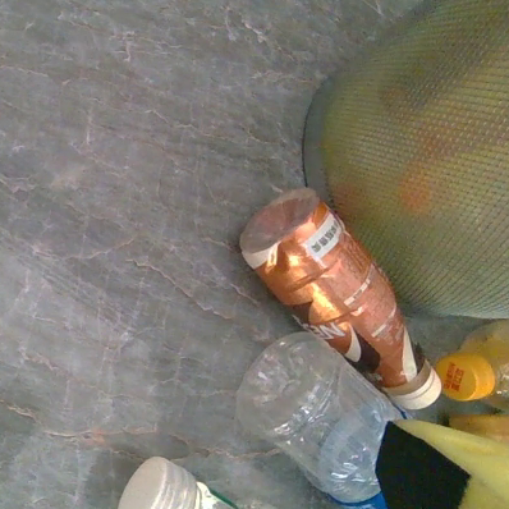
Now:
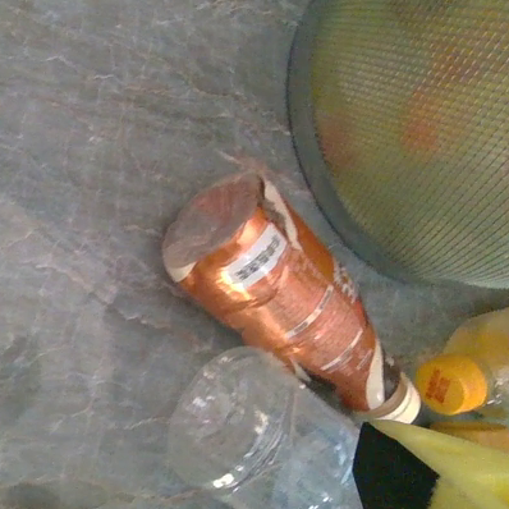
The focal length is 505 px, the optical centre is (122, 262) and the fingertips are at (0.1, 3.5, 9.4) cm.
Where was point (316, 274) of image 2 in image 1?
[362, 254]
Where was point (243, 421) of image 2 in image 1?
[299, 389]
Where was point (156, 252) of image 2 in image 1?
[225, 259]
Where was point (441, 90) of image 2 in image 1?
[428, 160]
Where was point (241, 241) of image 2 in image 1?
[308, 227]
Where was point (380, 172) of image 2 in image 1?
[383, 224]
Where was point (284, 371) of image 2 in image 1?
[333, 353]
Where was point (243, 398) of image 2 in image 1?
[299, 373]
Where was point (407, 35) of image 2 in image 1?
[396, 122]
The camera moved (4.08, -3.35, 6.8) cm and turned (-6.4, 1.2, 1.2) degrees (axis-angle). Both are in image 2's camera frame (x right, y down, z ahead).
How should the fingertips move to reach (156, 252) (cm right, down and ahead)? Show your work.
In image 1: (225, 259)
Lens distortion: small
Corrected for the turn = (225, 259) rotated by (6.4, -1.2, -1.2) degrees = (214, 200)
Shift in x = 214 - 156 = 58 px
Pixels from centre = 214 - 122 = 92 px
Depth = (focal length * move right - pixels from centre * move ahead) / shift = (505 * 4.08 - 92 * 6.8) / 58 = (2060.4 - 625.6) / 58 = 1434.8 / 58 = 24.7 cm
Right of the camera = (x - centre x) * depth / focal length = (156 - 122) * 24.7 / 505 = 1.7 cm
Down from the camera = (y - centre y) * depth / focal length = (252 - 262) * 24.7 / 505 = -0.5 cm
From the fingertips = (right, down, depth) - fingertips = (1.7, -0.5, 24.7) - (0.1, 3.5, 9.4) = (1.6, -4.0, 15.3) cm
Would closing now pinch that exact spot? no
